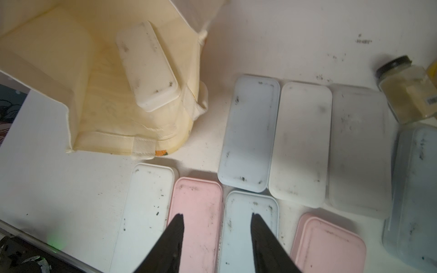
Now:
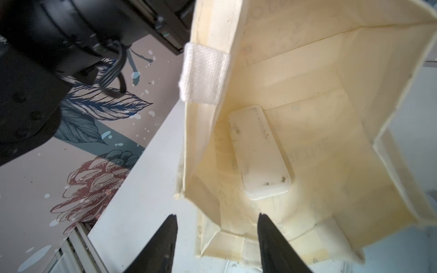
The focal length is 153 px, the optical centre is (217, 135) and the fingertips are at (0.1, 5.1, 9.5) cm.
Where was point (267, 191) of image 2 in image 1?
[158, 97]
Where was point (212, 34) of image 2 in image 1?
out of view
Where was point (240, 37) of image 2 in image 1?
out of view
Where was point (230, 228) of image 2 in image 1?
[116, 131]
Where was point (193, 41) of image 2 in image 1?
out of view
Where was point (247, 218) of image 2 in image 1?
[141, 124]
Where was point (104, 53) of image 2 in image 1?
out of view
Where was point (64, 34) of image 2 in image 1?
out of view
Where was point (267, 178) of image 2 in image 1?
[156, 86]
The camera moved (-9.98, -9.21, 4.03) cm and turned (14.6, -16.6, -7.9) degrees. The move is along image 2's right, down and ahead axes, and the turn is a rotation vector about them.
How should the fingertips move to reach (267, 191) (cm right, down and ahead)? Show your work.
Same point in image 1: (158, 97)
Lens distortion: small, but non-square pixels can throw off triangulation
Depth ≈ 27.6 cm
Right of the camera ≈ 9.2 cm
Down from the camera ≈ 9.4 cm
Offset = (right, down, depth) - fingertips = (9.2, 9.4, 27.6) - (0.1, 5.1, 9.5) = (9.1, 4.3, 18.1) cm
Between the fingers? no
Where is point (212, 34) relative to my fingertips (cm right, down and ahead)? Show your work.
Same point in image 1: out of view, so can't triangulate
Depth ≈ 10.3 cm
Right of the camera ≈ -0.3 cm
Down from the camera ≈ -6.3 cm
Offset = (right, down, depth) - fingertips = (-0.3, -6.3, 10.3) - (0.1, 5.1, 9.5) = (-0.4, -11.4, 0.8) cm
Between the fingers? no
